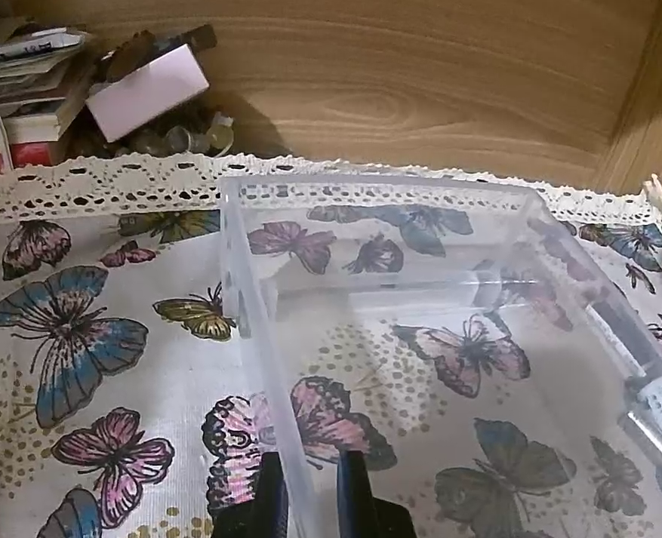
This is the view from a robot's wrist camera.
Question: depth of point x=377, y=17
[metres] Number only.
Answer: 0.326

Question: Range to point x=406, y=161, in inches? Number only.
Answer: 16.3

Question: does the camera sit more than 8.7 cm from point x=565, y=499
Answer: Yes.

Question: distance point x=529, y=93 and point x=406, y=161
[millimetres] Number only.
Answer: 142

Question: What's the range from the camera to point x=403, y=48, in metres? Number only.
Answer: 0.347

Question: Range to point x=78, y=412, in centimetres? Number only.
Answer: 16.7

